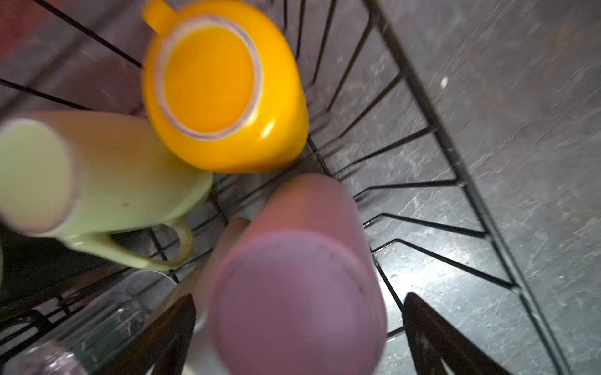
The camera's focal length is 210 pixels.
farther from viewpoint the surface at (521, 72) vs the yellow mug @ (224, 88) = The surface at (521, 72)
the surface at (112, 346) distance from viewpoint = 15.6 centimetres
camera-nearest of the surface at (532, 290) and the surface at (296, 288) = The surface at (296, 288)
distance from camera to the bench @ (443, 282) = 21.0 centimetres
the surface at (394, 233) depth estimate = 21.2 centimetres
